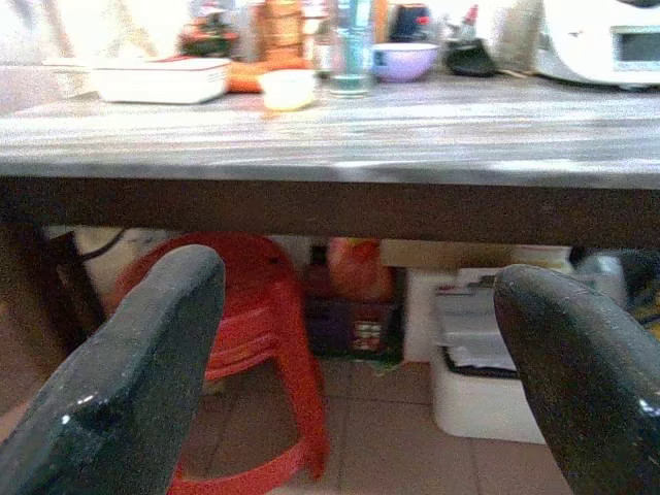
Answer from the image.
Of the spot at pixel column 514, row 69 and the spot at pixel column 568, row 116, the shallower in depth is the spot at pixel column 568, row 116.
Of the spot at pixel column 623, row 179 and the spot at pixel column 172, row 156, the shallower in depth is the spot at pixel column 623, row 179.
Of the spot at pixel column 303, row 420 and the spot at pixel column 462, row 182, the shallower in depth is the spot at pixel column 462, row 182.
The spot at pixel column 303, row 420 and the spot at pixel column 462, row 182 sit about 564 mm from each other.
